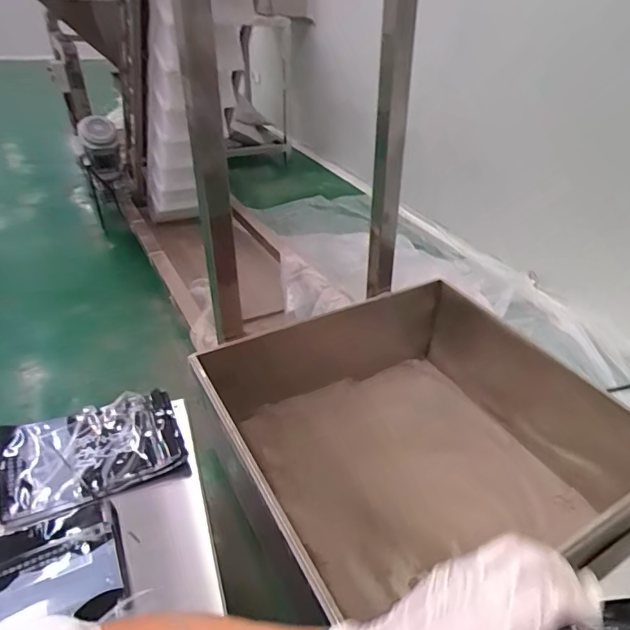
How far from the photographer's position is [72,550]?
66.7 centimetres

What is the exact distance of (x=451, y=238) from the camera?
8.859ft

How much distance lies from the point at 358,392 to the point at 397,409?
0.117 metres

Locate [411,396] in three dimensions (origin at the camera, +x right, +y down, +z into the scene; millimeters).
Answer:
(271, 227, 1334)

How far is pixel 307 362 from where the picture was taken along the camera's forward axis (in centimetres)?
124.6

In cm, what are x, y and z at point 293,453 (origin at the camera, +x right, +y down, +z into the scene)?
(-5.2, 35.2, 123.0)

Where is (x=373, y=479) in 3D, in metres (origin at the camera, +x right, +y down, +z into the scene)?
(0.148, 0.412, 1.200)

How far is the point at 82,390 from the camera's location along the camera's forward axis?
1571 millimetres

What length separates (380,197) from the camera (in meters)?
1.236

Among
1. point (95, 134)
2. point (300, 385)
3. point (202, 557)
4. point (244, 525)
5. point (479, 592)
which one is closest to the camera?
point (479, 592)

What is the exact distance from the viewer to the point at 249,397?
126.7 centimetres

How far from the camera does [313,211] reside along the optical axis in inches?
108.89

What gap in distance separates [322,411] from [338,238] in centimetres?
112.6

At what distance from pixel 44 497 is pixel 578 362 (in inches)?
65.11

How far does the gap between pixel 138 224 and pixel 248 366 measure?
1.415 meters

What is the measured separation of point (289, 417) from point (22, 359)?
0.988m

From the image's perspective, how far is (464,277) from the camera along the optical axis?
77.72 inches

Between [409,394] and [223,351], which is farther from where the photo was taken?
[409,394]

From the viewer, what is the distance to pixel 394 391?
134.4cm

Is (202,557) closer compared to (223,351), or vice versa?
(202,557)

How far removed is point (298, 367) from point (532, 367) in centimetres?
59.3

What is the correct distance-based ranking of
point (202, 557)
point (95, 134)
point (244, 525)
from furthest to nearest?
point (95, 134) → point (244, 525) → point (202, 557)

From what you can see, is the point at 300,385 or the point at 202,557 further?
the point at 300,385
